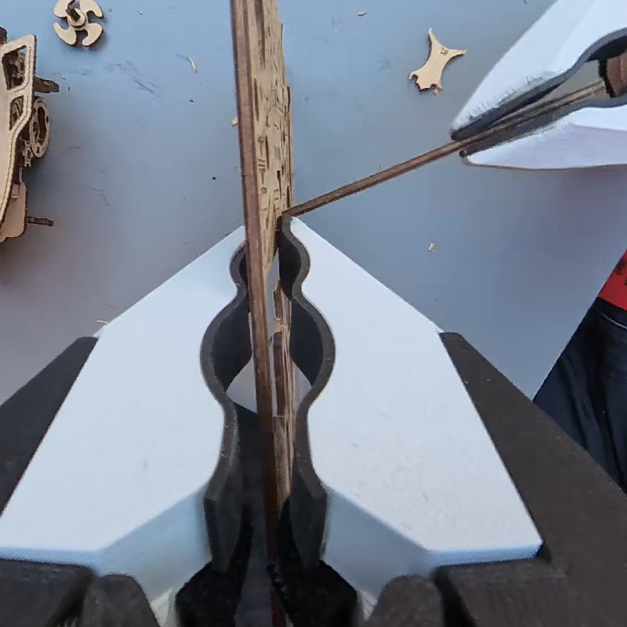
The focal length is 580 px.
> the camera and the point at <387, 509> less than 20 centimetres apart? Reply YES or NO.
YES
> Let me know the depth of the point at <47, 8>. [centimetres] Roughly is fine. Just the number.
24
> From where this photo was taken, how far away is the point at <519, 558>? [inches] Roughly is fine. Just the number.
3
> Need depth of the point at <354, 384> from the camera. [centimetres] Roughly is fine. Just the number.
9
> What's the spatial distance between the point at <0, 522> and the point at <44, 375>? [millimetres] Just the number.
25
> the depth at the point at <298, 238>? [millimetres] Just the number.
122
